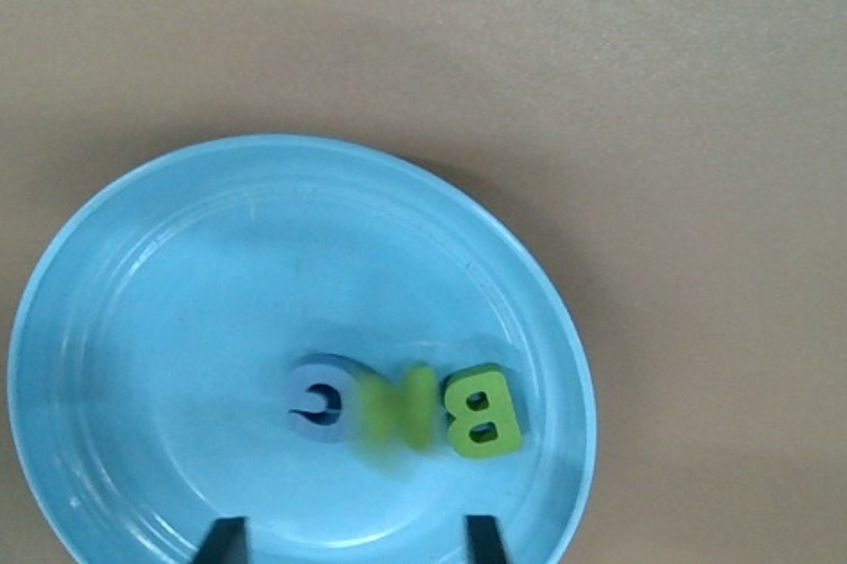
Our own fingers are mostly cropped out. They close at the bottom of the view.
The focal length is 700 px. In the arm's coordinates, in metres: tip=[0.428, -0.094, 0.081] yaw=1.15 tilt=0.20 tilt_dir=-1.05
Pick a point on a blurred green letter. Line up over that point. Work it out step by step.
Blurred green letter: at (397, 414)
Where the gripper would land: (396, 410)
Offset right in the picture ≈ 0.001 m
Offset up in the picture ≈ -0.002 m
Picture right, in the arm's axes = (cos(yaw), sin(yaw)) = (cos(1.15), sin(1.15)) = (0.408, 0.913)
Picture up, in the arm's axes = (-sin(yaw), cos(yaw)) = (-0.913, 0.408)
Move = offset right · picture right + offset up · picture up = 0.001 · (0.408, 0.913) + (-0.002) · (-0.913, 0.408) = (0.002, 0.000) m
Goal = tip + move = (0.428, -0.094) + (0.002, 0.000) = (0.430, -0.094) m
Distance to move = √(0.002² + 0.000²) = 0.002 m
Lined up already (within 0.02 m)? 0.002 < 0.02, so yes
